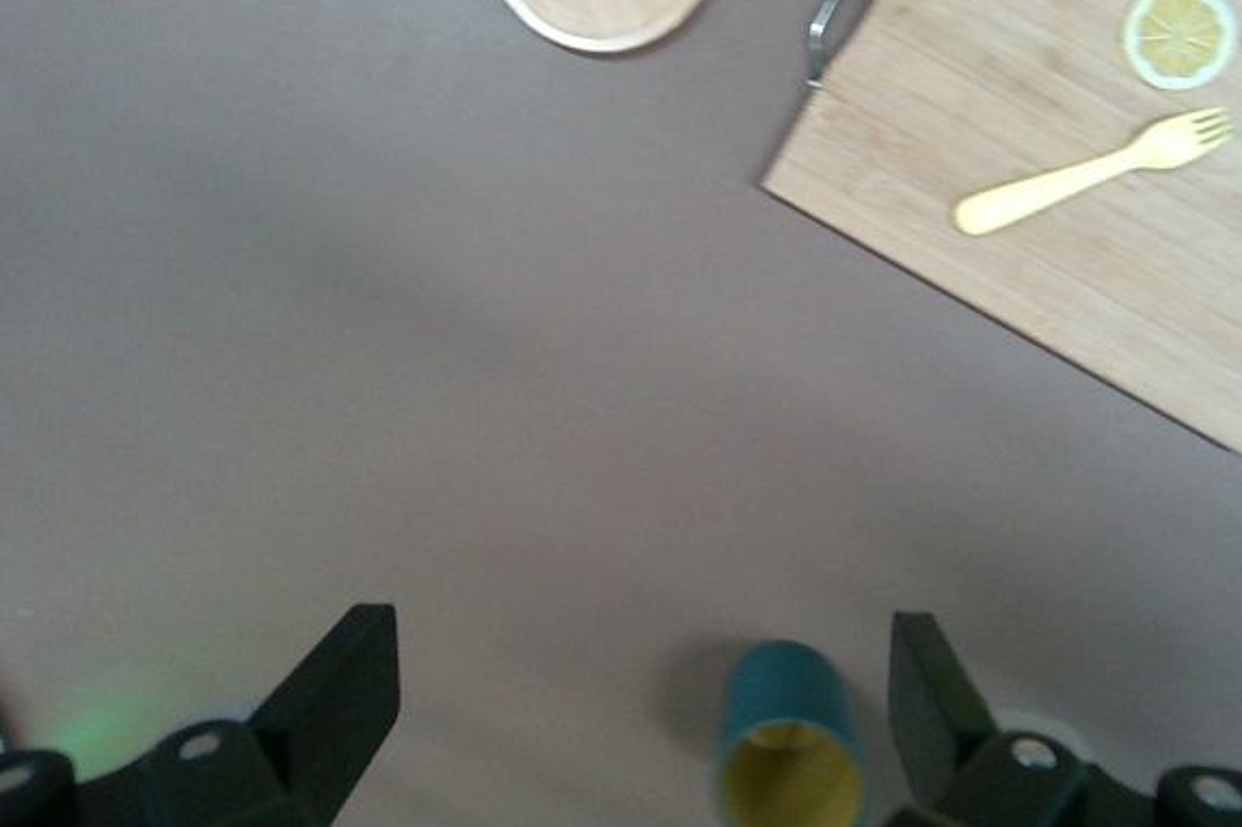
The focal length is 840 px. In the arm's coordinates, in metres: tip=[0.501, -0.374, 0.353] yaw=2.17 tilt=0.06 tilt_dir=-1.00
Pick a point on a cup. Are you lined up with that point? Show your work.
Cup: pixel (789, 752)
Spot straight below the gripper: (717, 390)
Error right in the picture ≈ 0.041 m
Error up in the picture ≈ -0.224 m
Picture right, in the arm's axes = (cos(yaw), sin(yaw)) = (cos(2.17), sin(2.17)) = (-0.564, 0.826)
Picture up, in the arm's axes = (-sin(yaw), cos(yaw)) = (-0.826, -0.564)
Move = error right × picture right + error up × picture up = 0.041 × (-0.564, 0.826) + (-0.224) × (-0.826, -0.564) = (0.162, 0.160) m
Goal = tip + move = (0.501, -0.374) + (0.162, 0.160) = (0.663, -0.214) m
Distance to move = √(0.162² + 0.160²) = 0.228 m
Lined up (within 0.02 m)? 0.228 ≥ 0.02, so no
